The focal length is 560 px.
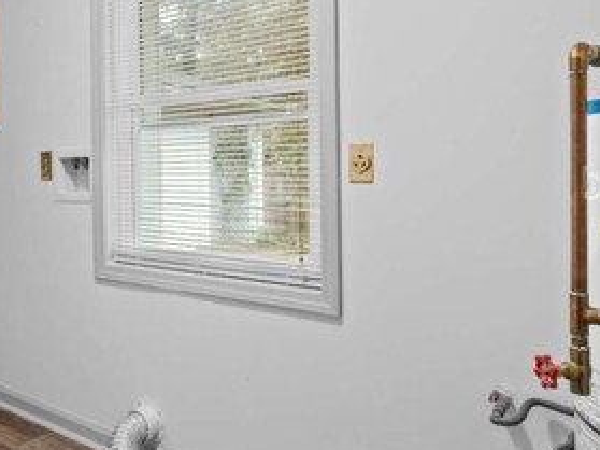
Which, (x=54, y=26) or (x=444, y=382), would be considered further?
(x=54, y=26)

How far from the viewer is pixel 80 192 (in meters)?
2.50

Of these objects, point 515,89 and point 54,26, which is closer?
point 515,89

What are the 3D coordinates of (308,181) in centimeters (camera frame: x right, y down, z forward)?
(1, -16, 203)

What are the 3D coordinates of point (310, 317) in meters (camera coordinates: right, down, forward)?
(0.01, 0.30, 2.01)

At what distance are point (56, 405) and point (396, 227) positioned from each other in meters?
1.89

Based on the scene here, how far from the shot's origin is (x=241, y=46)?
2.09m

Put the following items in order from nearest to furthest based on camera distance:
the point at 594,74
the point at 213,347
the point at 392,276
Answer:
the point at 594,74 < the point at 392,276 < the point at 213,347

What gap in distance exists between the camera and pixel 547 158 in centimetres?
163

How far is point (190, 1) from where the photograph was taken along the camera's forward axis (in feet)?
7.16

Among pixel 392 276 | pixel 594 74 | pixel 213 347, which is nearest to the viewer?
pixel 594 74

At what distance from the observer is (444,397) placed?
1.83 meters

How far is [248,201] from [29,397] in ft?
5.32

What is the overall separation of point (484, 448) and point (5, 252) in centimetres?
231

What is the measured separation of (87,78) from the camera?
2398mm

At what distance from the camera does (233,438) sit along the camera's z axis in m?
2.21

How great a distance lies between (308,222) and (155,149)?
776 mm

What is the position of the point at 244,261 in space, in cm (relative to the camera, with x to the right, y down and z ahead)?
(-23, 13, 216)

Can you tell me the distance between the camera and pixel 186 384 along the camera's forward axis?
7.54 feet

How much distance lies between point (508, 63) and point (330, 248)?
2.47 ft

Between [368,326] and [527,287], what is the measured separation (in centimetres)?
47

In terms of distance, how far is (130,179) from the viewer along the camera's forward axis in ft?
7.91
